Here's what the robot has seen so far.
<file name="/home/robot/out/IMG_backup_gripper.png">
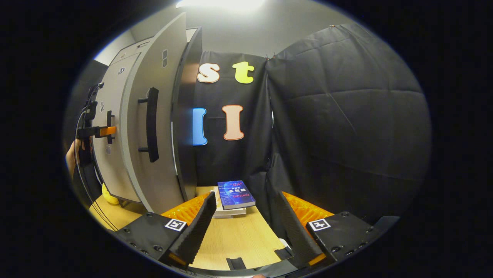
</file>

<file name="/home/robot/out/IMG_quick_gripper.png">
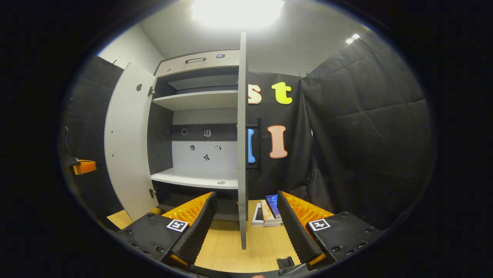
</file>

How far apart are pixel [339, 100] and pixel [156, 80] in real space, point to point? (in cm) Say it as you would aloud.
one hundred eleven centimetres
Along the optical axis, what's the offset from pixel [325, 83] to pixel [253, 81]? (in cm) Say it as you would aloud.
thirty-five centimetres
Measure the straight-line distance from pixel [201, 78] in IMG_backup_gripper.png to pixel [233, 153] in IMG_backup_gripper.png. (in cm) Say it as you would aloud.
seventy-five centimetres
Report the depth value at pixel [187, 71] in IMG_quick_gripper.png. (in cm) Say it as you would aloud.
forty-five centimetres
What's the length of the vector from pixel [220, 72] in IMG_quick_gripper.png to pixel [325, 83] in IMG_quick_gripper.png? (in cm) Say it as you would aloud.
eighty centimetres
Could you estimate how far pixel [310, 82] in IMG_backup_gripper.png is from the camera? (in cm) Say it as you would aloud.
fifty-seven centimetres
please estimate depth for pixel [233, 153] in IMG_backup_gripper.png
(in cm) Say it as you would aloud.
ninety-nine centimetres
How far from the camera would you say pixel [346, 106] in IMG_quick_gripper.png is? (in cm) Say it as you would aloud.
fifty-eight centimetres
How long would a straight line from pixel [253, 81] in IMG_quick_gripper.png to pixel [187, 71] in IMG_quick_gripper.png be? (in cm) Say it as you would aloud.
seventy-seven centimetres
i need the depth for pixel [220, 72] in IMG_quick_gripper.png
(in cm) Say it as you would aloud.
fifty-one centimetres
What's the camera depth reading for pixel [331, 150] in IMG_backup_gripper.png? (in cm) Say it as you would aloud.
fifty-one centimetres
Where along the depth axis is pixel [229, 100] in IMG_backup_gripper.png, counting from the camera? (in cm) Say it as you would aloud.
ninety-three centimetres
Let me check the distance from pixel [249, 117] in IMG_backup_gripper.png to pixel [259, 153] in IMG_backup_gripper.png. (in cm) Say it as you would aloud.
thirty-five centimetres
